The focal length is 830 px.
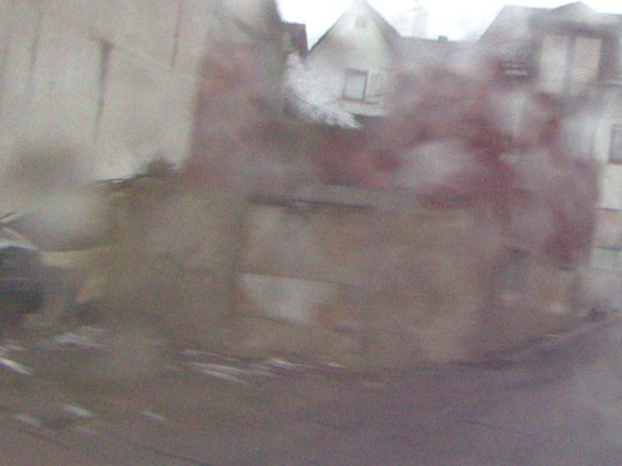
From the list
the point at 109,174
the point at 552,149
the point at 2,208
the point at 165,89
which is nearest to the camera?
the point at 552,149

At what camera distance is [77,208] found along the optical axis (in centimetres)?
1386

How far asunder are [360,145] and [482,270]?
228 cm

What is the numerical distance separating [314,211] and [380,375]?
2.35 m

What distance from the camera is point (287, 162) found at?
11583mm

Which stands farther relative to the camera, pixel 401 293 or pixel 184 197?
pixel 184 197

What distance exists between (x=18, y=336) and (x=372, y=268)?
14.3 feet

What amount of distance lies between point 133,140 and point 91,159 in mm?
1132

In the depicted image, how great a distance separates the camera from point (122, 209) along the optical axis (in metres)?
12.4

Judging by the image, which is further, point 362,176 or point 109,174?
point 109,174

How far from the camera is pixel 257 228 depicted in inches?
458

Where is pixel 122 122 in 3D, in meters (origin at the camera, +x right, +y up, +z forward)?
(-3.35, 1.93, 16.94)

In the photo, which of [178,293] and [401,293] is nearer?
[401,293]

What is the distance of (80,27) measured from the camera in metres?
16.0

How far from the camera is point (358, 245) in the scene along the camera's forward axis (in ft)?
36.4

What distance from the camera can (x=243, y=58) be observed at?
39.5 ft

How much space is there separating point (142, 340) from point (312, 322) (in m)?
2.20

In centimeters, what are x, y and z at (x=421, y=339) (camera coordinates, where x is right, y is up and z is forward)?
(138, -130, 1055)

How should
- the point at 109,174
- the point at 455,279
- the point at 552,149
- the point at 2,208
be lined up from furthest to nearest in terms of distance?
the point at 109,174
the point at 2,208
the point at 552,149
the point at 455,279

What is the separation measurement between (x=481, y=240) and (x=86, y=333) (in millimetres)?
5293

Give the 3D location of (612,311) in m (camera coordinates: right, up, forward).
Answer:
(7.28, -1.80, 19.41)

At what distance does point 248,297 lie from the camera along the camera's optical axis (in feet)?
38.0

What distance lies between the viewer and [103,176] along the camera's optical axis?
16620mm
